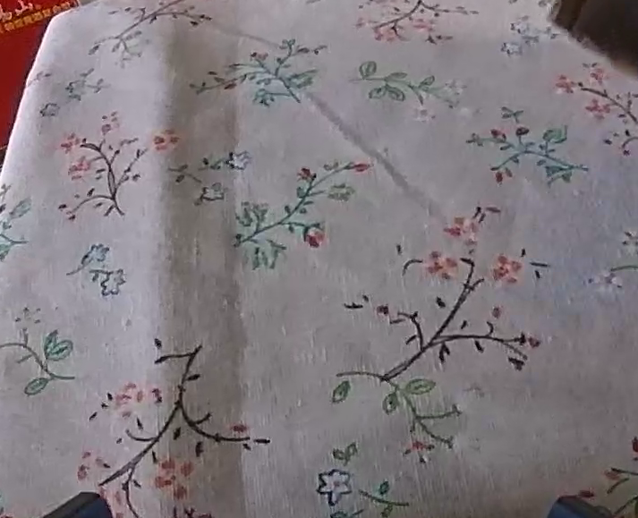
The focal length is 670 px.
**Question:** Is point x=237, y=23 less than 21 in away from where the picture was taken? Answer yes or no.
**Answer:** Yes.

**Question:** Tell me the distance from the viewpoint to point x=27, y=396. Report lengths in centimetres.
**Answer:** Looks like 18.8 cm.

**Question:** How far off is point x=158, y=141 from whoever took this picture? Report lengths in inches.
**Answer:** Maybe 9.6 in.

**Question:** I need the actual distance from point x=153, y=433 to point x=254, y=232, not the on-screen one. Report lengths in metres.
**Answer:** Approximately 0.073 m.

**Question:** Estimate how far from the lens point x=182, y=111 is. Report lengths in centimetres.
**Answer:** I'd estimate 25.4 cm.

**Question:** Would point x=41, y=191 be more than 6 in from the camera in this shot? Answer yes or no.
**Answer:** Yes.

